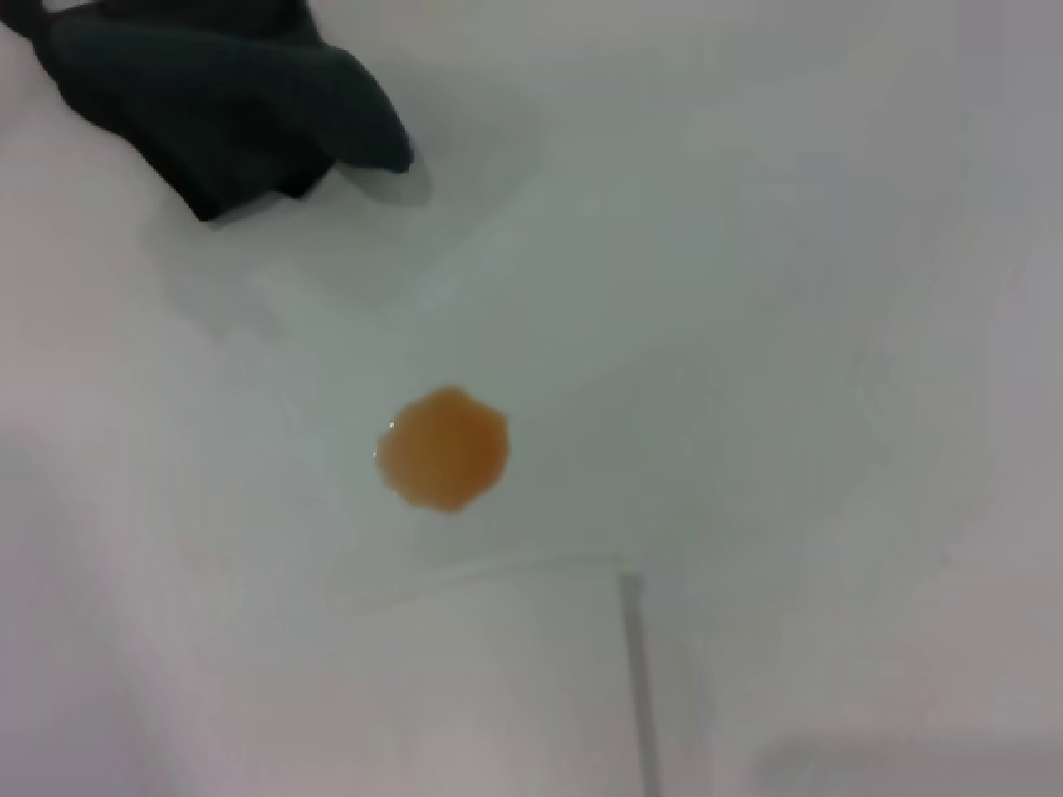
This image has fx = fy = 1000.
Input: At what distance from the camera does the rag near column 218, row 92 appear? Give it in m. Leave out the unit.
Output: 0.328
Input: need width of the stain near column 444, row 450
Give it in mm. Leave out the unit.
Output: 38
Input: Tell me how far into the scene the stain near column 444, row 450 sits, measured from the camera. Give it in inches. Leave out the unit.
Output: 12.2
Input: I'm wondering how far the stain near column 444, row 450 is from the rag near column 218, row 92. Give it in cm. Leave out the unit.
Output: 13.8
